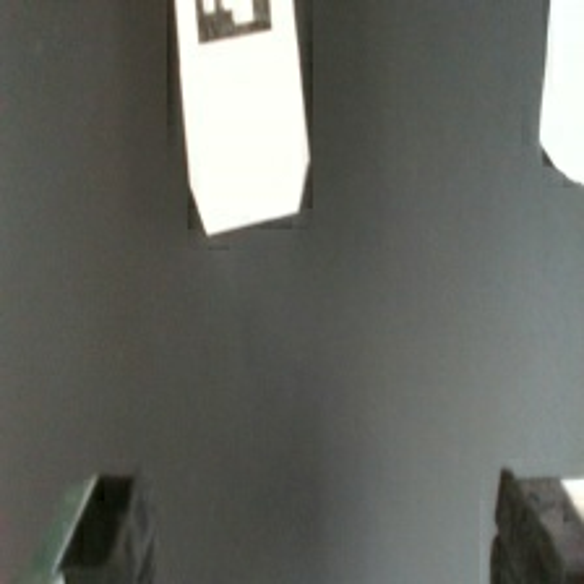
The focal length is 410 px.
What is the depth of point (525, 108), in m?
0.144
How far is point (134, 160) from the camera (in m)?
0.131
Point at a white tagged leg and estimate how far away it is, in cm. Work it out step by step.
Position in the image: (248, 118)
Endpoints: (183, 118), (305, 109)
Size in the image = √((305 − 183)² + (118 − 109)²) = 122 px
True size ≈ 3.1 cm
Distance = focal length × true size / size in the image = 410 × 3.1 / 122 = 10.4 cm
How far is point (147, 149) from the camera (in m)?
0.132
